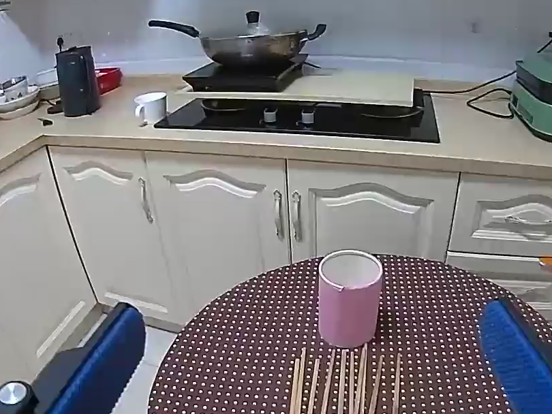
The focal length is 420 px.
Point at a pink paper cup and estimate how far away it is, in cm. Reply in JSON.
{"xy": [357, 319], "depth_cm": 50.6}
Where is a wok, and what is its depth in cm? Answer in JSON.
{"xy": [240, 52], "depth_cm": 110.0}
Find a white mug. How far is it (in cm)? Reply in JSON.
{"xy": [148, 104], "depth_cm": 109.4}
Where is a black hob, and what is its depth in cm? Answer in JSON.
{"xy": [334, 120], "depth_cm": 109.4}
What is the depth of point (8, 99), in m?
1.31
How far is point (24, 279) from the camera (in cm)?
106.3
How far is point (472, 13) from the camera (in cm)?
123.1
